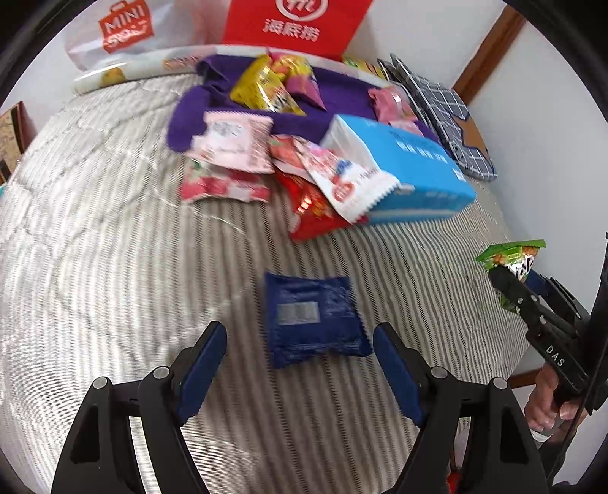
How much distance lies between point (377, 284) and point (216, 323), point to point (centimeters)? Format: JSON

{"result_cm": 11.7}

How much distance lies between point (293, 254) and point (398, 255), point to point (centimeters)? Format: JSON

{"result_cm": 9.4}

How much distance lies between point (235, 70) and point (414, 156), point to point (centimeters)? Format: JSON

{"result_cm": 28.4}

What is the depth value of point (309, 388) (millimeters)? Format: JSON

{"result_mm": 122}

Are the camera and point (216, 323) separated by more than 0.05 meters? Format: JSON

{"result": true}

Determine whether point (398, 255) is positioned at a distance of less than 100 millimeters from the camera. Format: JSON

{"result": false}

